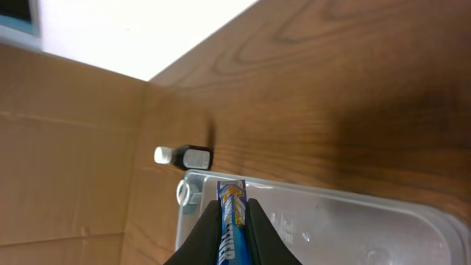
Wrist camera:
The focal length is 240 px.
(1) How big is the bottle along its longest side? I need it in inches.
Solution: around 4.5 inches
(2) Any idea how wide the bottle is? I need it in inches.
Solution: around 1.8 inches
